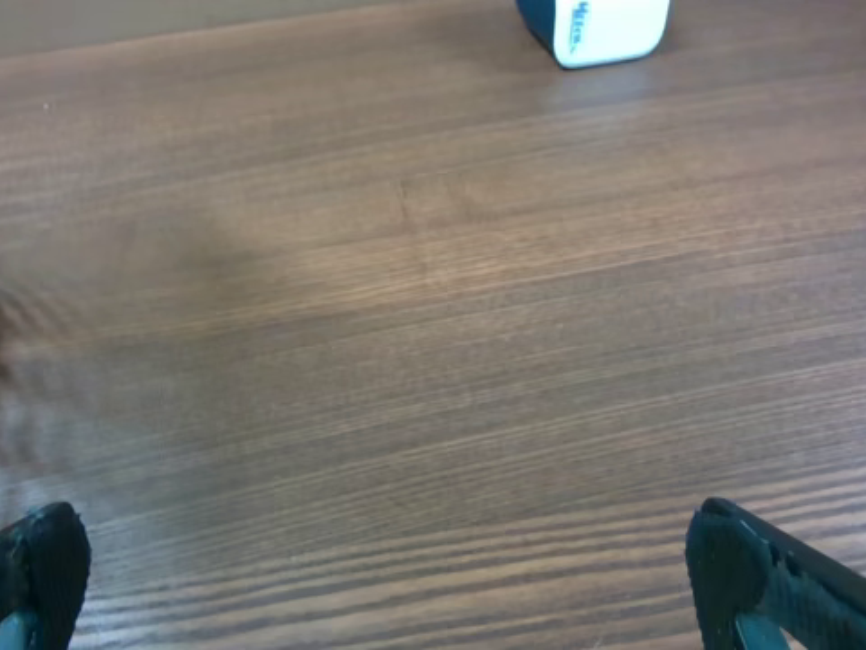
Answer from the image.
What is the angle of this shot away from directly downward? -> about 40 degrees
